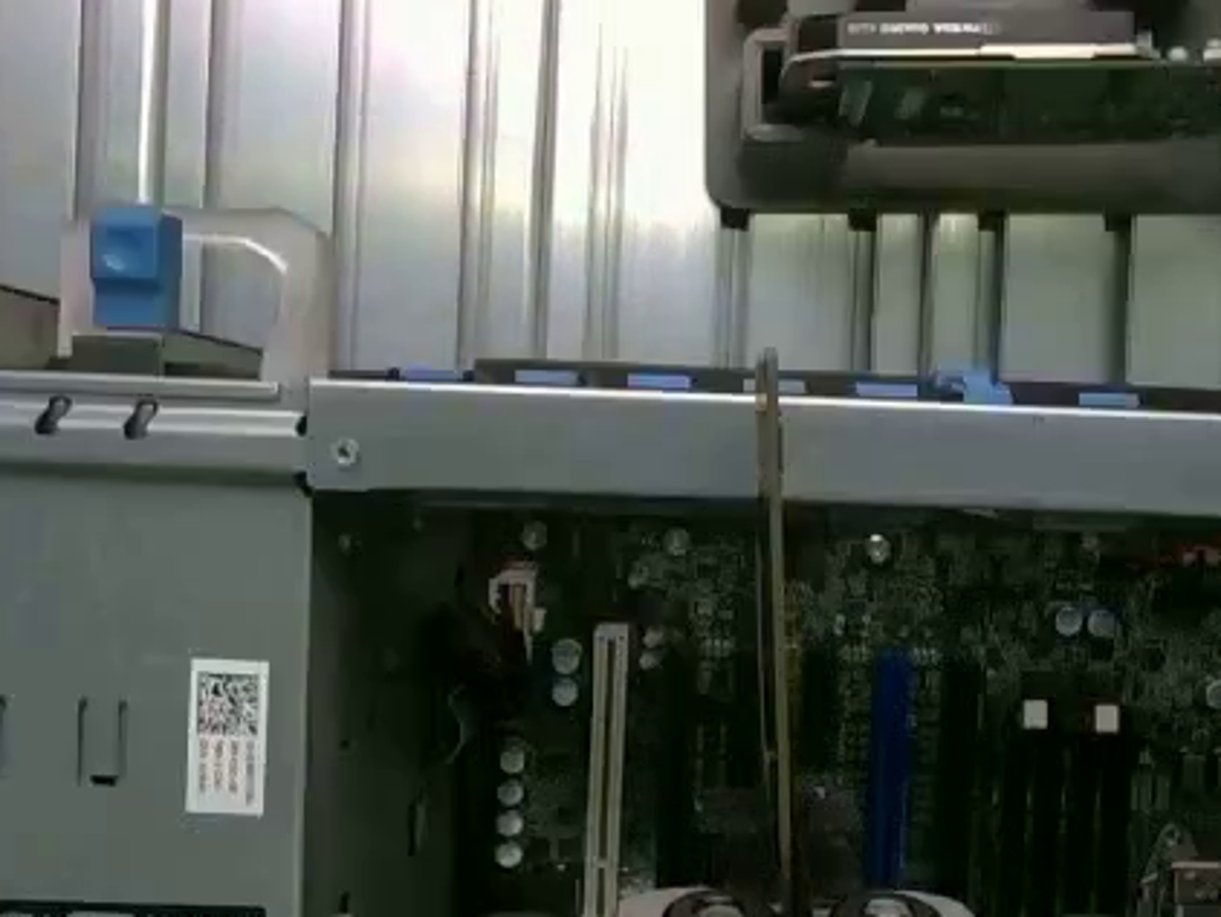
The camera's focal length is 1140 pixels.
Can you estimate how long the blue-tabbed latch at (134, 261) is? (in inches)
Approximately 0.8 inches.

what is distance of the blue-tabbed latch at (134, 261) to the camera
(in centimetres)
That's 19.0 centimetres.

